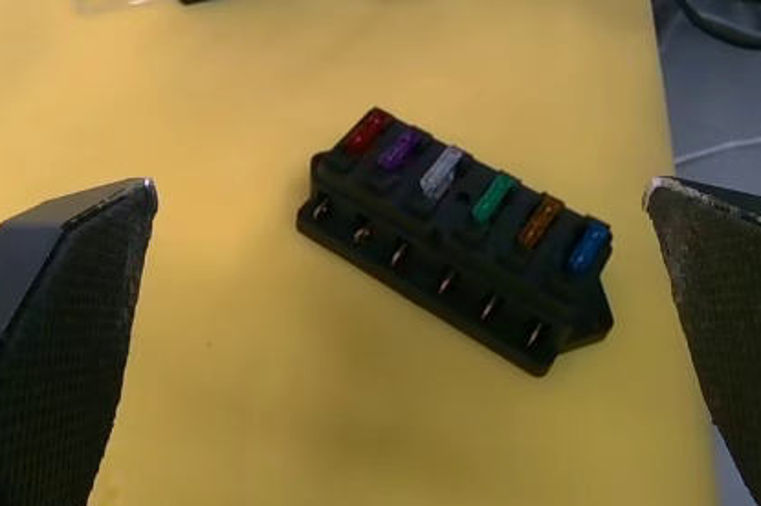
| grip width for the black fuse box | 0.049 m |
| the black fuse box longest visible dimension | 0.104 m |
